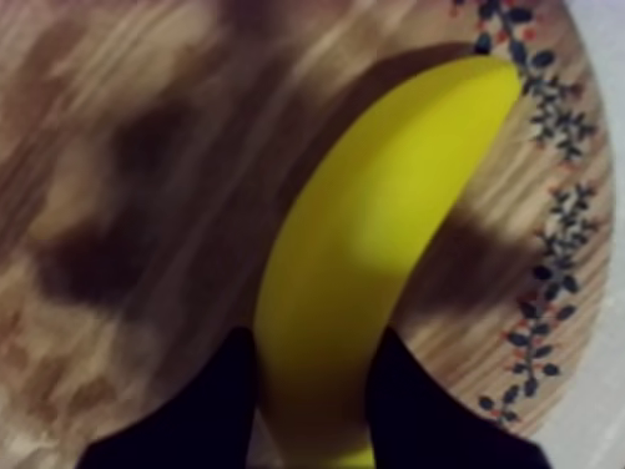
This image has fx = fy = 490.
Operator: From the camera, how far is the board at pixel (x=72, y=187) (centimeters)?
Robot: about 13.2 cm
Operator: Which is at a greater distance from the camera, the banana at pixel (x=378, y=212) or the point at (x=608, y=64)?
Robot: the point at (x=608, y=64)
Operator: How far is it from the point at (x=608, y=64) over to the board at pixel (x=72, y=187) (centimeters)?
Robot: about 17.0 cm
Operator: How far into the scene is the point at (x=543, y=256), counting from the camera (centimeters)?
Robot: about 13.6 cm
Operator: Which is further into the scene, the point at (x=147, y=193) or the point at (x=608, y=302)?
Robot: the point at (x=608, y=302)
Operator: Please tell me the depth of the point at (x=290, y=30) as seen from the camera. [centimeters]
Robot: about 11.8 cm
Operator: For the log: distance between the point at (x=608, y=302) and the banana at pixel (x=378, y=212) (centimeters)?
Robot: about 12.0 cm
